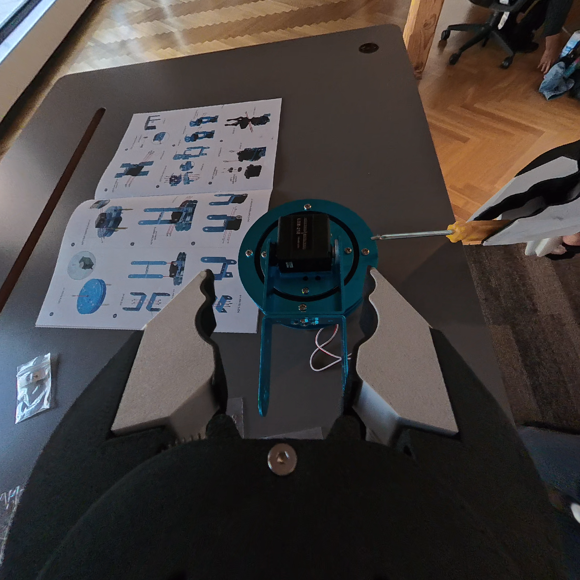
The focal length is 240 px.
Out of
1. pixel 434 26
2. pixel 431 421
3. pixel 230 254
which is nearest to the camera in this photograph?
pixel 431 421

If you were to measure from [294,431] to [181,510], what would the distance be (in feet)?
0.67

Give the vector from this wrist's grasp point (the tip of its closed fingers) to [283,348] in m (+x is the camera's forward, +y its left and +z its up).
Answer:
(0.103, 0.006, -0.076)

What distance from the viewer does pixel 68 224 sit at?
0.34 m

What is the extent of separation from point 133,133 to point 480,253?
1684 millimetres

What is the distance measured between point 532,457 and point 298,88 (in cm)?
105.4

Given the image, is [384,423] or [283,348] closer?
[384,423]

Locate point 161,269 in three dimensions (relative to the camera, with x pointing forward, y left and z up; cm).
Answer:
(30.8, 16.3, 2.7)

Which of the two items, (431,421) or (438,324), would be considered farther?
(438,324)

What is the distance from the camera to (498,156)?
1.67m

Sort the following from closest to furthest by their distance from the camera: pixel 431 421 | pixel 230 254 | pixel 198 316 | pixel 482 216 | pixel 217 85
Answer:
pixel 431 421
pixel 198 316
pixel 482 216
pixel 230 254
pixel 217 85

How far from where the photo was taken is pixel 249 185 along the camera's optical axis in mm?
350

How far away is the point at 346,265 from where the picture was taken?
0.661 feet

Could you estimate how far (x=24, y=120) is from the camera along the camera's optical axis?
8.747ft

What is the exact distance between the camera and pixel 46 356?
0.923 ft

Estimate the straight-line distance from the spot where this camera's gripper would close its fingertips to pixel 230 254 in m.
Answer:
0.17

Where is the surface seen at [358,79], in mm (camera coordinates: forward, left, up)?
(419, -118, 362)

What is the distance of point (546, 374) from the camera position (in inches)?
44.48

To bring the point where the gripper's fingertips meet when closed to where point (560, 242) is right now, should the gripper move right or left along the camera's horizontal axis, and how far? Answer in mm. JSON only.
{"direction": "right", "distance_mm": 247}

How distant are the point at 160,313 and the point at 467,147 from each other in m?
2.34

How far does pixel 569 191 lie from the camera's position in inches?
8.78

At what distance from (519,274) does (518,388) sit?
61.0 centimetres

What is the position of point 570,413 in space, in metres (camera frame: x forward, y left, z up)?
(1.061, -1.222, -0.538)

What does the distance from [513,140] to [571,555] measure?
7.433ft

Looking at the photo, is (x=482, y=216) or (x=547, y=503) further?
(x=482, y=216)

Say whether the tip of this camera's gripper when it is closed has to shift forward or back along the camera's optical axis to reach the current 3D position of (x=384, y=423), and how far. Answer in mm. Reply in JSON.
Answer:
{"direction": "back", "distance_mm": 89}

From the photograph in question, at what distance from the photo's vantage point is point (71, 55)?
3178 mm
